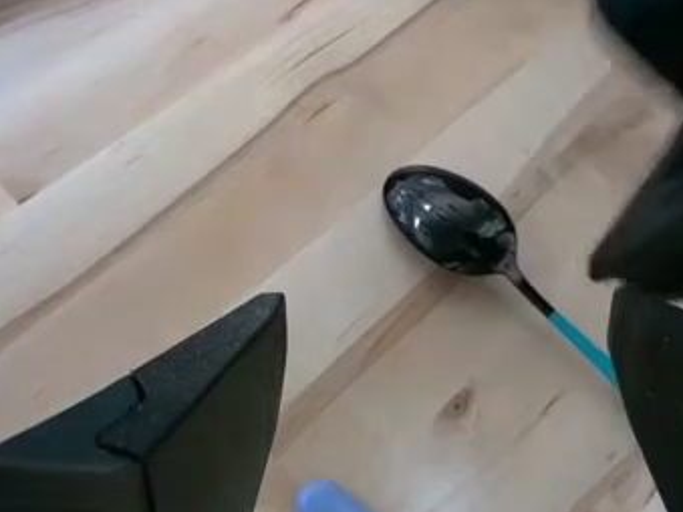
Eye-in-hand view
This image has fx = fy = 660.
**Question:** Advance the TCP 320 millimeters along its approach direction: would it remain short of the teal-handled spoon at 448,218?
A: Yes
B: No
**Answer:** B: No

